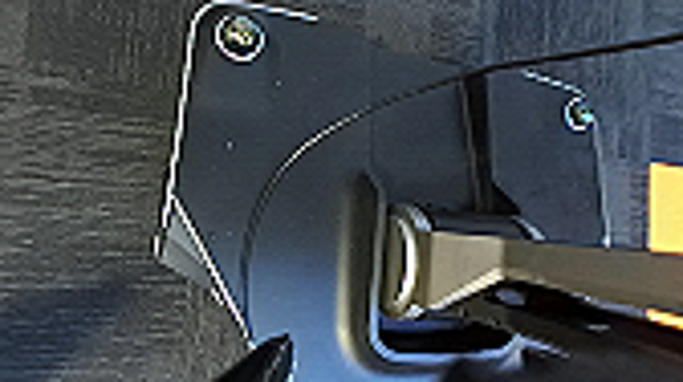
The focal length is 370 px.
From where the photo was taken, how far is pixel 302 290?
1.336 ft

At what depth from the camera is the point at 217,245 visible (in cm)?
38.7

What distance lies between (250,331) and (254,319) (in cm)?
1.3

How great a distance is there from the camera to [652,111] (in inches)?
40.63

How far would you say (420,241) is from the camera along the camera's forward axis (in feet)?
1.183

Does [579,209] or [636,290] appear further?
[579,209]

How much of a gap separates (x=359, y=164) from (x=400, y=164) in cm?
8.2

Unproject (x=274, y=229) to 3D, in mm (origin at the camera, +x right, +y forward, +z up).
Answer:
(-70, 409, -32)

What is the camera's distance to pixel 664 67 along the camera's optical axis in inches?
41.47

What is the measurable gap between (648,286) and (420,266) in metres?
0.183

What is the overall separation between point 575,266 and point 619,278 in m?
0.026

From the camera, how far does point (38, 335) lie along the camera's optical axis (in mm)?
586

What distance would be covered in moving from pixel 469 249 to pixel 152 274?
55.2 centimetres

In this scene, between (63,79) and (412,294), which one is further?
(63,79)

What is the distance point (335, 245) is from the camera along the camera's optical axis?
42.7 cm

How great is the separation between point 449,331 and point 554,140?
0.353 m

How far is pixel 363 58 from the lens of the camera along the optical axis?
0.489 m

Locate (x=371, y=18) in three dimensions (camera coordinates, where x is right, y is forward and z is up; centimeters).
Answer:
(7.7, 79.8, 40.2)

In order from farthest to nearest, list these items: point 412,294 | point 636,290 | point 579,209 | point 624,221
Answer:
point 624,221, point 579,209, point 412,294, point 636,290

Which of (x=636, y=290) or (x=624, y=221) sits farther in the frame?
(x=624, y=221)

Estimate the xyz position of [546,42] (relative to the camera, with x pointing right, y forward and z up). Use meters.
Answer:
(0.554, 0.955, 0.418)

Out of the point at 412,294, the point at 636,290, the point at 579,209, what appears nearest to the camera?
the point at 636,290

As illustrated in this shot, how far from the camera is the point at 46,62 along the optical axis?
59.1 cm
